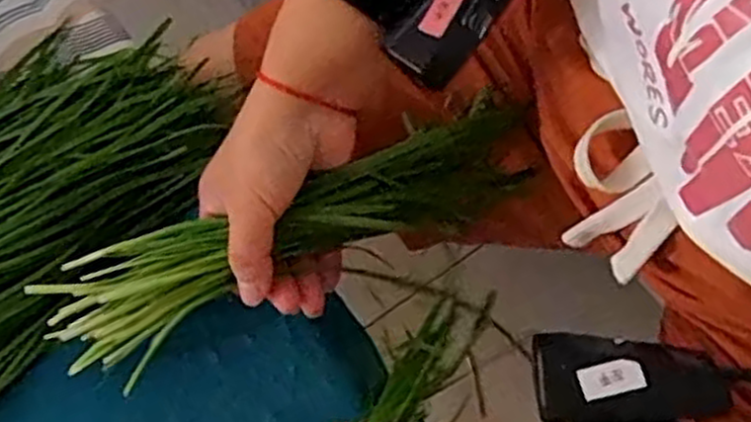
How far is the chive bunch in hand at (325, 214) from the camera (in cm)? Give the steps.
Edges: (61, 342), (521, 111)
Physical size ~ 29.1 cm
Size in the image = sqrt((521 - 61)**2 + (342 - 111)**2) = 515 px
Focal length ~ 760 px
Depth = focal length * physical size / size in the image = 760 * 29.1 / 515 = 42.9 cm
